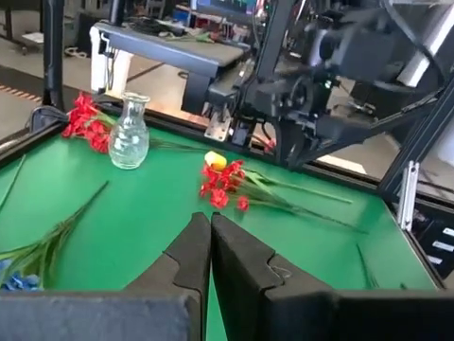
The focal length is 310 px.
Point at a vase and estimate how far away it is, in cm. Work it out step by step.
Position in the image: (129, 135)
Endpoints: (129, 92), (129, 169)
Apparent span = 169 - 92 = 77 px
True span: about 13.9 cm
Depth = focal length * true span / apparent span = 310 * 13.9 / 77 = 56.0 cm
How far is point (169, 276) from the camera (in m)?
0.063
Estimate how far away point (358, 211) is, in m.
0.638
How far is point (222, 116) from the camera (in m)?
0.879
